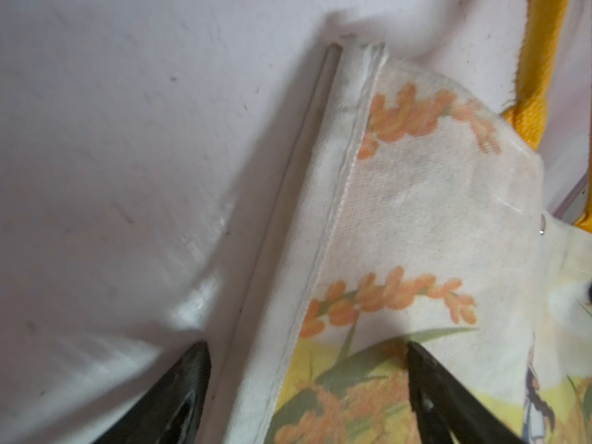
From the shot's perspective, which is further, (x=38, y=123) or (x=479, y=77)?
(x=479, y=77)

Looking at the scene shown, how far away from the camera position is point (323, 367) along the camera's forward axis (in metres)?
0.10

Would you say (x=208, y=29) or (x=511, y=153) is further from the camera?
(x=511, y=153)

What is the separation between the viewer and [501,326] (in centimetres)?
12.0

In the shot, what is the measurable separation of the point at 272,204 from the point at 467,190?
0.08 m

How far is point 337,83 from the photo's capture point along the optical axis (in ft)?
0.25

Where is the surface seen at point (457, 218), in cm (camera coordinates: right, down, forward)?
(6.4, -0.1, 9.6)

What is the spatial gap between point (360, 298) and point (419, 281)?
0.084 ft

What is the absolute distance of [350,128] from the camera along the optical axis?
7.7 cm

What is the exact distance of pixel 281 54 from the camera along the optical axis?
0.235ft

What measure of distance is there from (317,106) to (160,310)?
80 mm

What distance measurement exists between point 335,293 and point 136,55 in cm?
9.0

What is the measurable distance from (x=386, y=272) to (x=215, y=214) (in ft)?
0.22

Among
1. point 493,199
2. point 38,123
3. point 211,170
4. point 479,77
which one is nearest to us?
point 38,123

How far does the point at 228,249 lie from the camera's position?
0.09 metres

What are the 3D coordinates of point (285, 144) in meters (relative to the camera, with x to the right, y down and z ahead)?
(-0.003, -0.024, 0.083)

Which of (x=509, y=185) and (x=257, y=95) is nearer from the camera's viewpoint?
(x=257, y=95)

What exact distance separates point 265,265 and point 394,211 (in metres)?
0.05

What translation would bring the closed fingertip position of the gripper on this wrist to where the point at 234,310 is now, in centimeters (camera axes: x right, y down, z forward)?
(-2.7, -1.7, 0.2)

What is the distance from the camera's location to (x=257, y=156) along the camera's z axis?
0.08 m

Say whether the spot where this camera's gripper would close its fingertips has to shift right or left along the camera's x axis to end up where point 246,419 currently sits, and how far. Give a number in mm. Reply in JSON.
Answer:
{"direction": "left", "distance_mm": 21}

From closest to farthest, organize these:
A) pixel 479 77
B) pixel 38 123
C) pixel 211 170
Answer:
pixel 38 123, pixel 211 170, pixel 479 77

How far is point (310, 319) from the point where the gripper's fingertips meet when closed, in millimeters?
14

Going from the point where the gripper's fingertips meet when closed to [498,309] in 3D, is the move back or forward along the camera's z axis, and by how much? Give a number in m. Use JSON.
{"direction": "forward", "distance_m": 0.022}

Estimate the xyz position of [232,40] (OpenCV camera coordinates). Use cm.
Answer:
(-1.7, -4.5, 6.5)

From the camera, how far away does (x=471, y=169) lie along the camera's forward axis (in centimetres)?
9.4

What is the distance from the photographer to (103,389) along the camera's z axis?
0.08 meters
